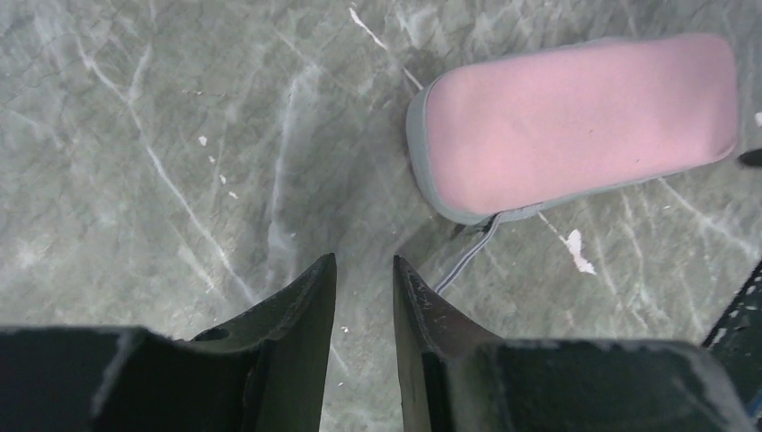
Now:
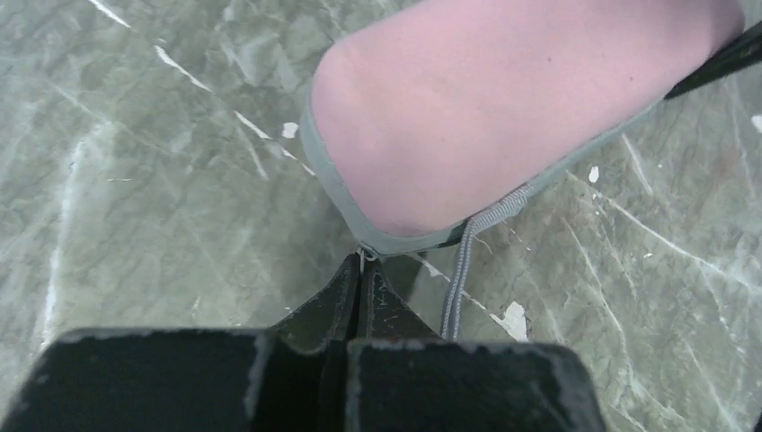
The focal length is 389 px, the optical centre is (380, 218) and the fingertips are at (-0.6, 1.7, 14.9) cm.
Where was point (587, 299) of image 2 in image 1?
[622, 233]
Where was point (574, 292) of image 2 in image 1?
[615, 227]
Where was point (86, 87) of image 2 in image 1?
[300, 36]
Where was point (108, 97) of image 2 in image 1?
[315, 46]
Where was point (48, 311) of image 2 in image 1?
[274, 202]
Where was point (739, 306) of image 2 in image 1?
[719, 249]
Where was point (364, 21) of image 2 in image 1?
[498, 5]
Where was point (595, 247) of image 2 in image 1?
[633, 197]
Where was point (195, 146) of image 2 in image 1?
[375, 91]
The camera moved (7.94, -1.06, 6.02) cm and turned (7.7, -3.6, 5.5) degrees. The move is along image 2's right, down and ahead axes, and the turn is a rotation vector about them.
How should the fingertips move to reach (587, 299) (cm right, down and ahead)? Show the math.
Match in image 1: (622, 233)
Lens distortion: small
With the camera's turn undone = (622, 233) rotated by (-7.7, 3.6, -5.5) degrees = (663, 262)
Disparity in x = 663 − 587 = 76 px
Pixels from centre = 663 − 380 = 283 px
Depth = (focal length × move right − pixels from centre × move ahead) / disparity = (389 × 7.94 − 283 × 6.02) / 76 = (3088.66 − 1703.66) / 76 = 1385 / 76 = 18.2 cm
Right of the camera = (x − centre x) × depth / focal length = (587 − 380) × 18.2 / 389 = 9.7 cm
Down from the camera = (y − centre y) × depth / focal length = (299 − 218) × 18.2 / 389 = 3.8 cm
From the fingertips = (right, down, depth) − fingertips = (9.7, 3.8, 18.2) − (-0.6, 1.7, 14.9) = (10.3, 2.1, 3.3) cm
Would the fingertips close on that exact spot? no
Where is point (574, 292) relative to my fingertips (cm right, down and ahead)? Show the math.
Match in image 1: (615, 227)
Lens distortion: small
With the camera's turn undone = (615, 227) rotated by (-7.7, 3.6, -5.5) degrees = (654, 256)
Disparity in x = 654 − 574 = 80 px
Pixels from centre = 654 − 380 = 274 px
Depth = (focal length × move right − pixels from centre × move ahead) / disparity = (389 × 7.94 − 274 × 6.02) / 80 = (3088.66 − 1649.48) / 80 = 1439.18 / 80 = 18.0 cm
Right of the camera = (x − centre x) × depth / focal length = (574 − 380) × 18.0 / 389 = 9.0 cm
Down from the camera = (y − centre y) × depth / focal length = (292 − 218) × 18.0 / 389 = 3.4 cm
From the fingertips = (right, down, depth) − fingertips = (9.0, 3.4, 18.0) − (-0.6, 1.7, 14.9) = (9.6, 1.7, 3.1) cm
Would the fingertips close on that exact spot? no
